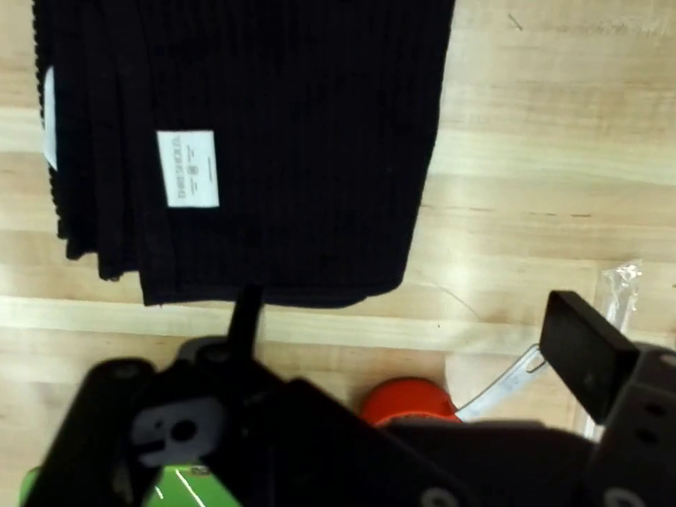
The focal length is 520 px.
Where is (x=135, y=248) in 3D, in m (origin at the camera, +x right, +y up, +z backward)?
(-0.116, 0.003, -0.290)

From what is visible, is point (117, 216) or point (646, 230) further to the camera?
point (646, 230)

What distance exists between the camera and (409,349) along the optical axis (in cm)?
37.1

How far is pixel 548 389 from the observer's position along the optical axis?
38.9 cm

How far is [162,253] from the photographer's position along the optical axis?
11.27 inches

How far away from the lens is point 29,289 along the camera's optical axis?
13.47 inches

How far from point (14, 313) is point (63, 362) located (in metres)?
0.05

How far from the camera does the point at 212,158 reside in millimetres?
264

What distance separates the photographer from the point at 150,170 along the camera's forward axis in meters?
0.27

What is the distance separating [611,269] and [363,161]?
0.600 feet

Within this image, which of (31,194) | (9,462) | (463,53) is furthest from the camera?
(9,462)

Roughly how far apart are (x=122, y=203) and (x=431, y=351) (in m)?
0.23

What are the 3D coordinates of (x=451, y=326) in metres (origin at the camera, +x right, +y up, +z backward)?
(0.078, -0.050, -0.361)

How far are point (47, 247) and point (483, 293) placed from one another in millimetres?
287

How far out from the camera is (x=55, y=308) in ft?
1.15

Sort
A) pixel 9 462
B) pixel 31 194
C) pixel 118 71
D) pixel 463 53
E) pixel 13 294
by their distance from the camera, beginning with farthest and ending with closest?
pixel 9 462 → pixel 13 294 → pixel 31 194 → pixel 463 53 → pixel 118 71

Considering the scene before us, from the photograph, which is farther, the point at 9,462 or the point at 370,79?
the point at 9,462

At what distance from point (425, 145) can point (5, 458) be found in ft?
1.41

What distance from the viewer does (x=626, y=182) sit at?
30.9 centimetres

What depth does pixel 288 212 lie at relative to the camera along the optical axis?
28.2 centimetres

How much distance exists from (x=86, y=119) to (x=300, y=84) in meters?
0.11

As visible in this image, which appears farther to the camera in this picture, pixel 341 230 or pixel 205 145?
pixel 341 230

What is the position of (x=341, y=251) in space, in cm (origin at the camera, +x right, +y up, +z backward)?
(0.2, 0.1, -29.5)
